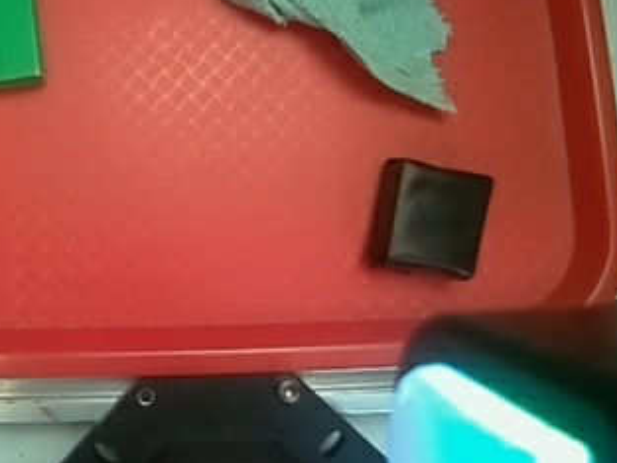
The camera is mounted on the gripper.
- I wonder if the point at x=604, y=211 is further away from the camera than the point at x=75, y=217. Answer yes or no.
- yes
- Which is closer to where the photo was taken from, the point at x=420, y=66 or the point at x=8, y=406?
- the point at x=8, y=406
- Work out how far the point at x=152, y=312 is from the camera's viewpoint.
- roughly 27.3cm
